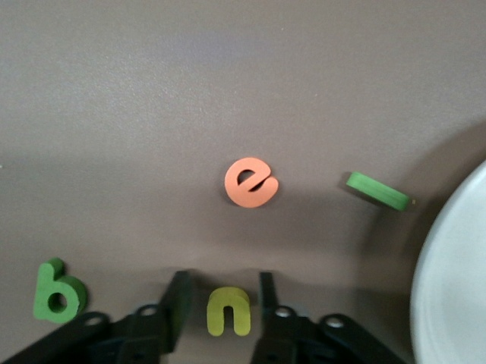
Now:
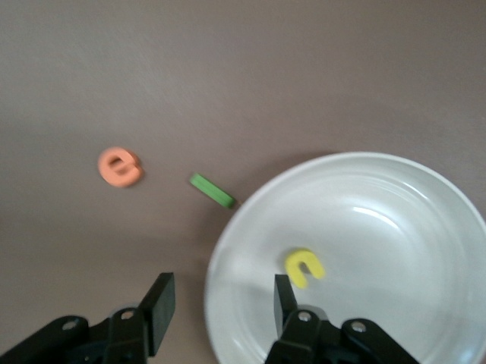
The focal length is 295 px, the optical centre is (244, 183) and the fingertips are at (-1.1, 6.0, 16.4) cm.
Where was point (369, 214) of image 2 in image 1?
out of view
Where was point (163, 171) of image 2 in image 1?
[305, 176]
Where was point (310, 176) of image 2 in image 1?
out of view
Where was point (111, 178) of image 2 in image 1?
[243, 198]
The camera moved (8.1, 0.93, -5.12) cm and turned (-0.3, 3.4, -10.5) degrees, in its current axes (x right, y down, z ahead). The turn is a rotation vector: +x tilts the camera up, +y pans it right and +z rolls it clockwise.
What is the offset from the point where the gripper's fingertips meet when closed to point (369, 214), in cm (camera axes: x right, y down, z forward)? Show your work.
Match in image 1: out of view, so can't triangulate
Depth ~ 20.8 cm
Right of the camera = (x - centre x) * depth / focal length = (369 - 244) * 20.8 / 295 = 8.8 cm
Down from the camera = (y - centre y) * depth / focal length = (214 - 183) * 20.8 / 295 = 2.2 cm
From the fingertips = (right, down, depth) - fingertips = (8.8, 2.2, 20.8) - (-1.1, 6.0, 16.4) = (9.9, -3.8, 4.4) cm
Is that point where the fingertips would close? no
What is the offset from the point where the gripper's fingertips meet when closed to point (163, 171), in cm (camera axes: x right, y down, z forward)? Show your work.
Match in image 1: (305, 176)
Lens distortion: small
Without the rotation = (305, 176) rotated by (0.3, -3.4, 10.5) degrees = (287, 184)
Shift in x = 287 - 163 = 124 px
Pixels from centre = 287 - 244 = 43 px
Depth = (focal length * move right - pixels from centre * move ahead) / shift = (295 * 8.1 - 43 * (-5.12)) / 124 = (2389.5 - (-220.16)) / 124 = 2609.66 / 124 = 21.0 cm
Right of the camera = (x - centre x) * depth / focal length = (163 - 244) * 21.0 / 295 = -5.8 cm
Down from the camera = (y - centre y) * depth / focal length = (171 - 183) * 21.0 / 295 = -0.9 cm
From the fingertips = (right, down, depth) - fingertips = (-5.8, -0.9, 21.0) - (-1.1, 6.0, 16.4) = (-4.7, -6.9, 4.6) cm
Is that point where the fingertips would close? no
